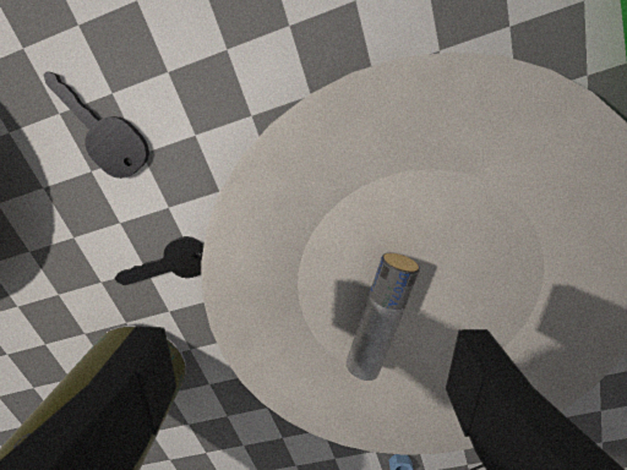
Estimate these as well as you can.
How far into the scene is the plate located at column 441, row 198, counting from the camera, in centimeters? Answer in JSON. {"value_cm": 16.5}
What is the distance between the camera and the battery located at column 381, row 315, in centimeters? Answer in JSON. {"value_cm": 16.9}
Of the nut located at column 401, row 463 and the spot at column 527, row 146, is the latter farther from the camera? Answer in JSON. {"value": false}
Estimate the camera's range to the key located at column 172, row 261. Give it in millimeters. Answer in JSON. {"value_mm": 184}
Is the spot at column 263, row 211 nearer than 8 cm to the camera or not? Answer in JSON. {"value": false}
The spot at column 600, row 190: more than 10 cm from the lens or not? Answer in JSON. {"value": true}
